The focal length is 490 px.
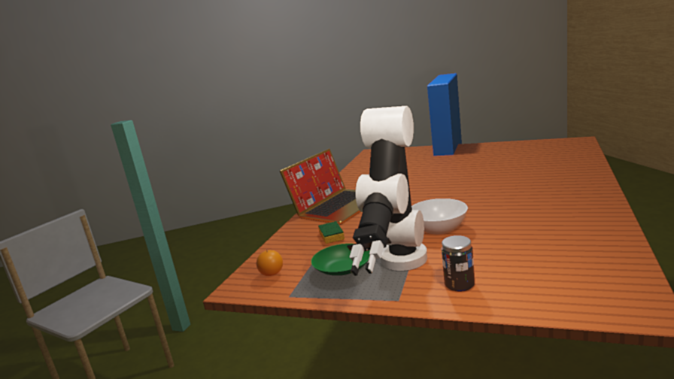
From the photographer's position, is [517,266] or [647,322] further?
[517,266]

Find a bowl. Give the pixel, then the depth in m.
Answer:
(336, 260), 1.496 m

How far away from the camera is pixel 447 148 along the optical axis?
2402mm

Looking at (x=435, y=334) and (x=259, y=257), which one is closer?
(x=259, y=257)

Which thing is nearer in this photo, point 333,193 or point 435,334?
point 333,193

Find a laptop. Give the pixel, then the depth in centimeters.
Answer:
(320, 189), 200.2 centimeters

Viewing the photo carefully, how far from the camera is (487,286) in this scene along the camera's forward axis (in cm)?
124.4

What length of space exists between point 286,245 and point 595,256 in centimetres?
94.2

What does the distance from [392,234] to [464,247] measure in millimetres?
232

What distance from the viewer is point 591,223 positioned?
1485 millimetres

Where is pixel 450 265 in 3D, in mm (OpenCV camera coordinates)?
(284, 191, 1218)

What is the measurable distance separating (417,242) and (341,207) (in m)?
0.581

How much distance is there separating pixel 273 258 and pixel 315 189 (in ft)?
1.922

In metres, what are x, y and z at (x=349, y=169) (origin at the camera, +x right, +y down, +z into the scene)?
(0.062, -0.100, 2.434)

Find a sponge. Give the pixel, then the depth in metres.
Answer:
[331,232], 1.640 metres

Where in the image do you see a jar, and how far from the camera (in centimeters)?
(458, 263), 120.6 centimeters

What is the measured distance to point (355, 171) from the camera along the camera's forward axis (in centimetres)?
239.3

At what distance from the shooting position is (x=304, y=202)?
75.78 inches

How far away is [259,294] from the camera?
1.378m

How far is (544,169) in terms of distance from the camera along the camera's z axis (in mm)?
2007

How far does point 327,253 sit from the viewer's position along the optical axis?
1.508 m
